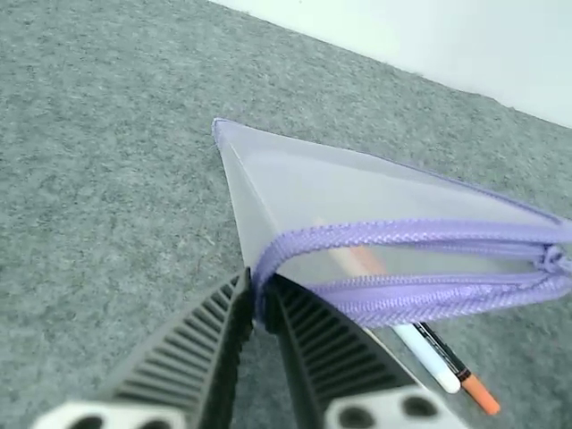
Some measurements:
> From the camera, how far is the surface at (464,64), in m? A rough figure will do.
0.49 m.
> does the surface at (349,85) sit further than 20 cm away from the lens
Yes.
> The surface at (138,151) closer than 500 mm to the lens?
Yes.
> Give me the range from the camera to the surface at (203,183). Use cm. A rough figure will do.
29 cm.
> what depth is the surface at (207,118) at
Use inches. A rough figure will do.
13 in.
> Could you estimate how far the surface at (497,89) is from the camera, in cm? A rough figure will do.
51 cm.
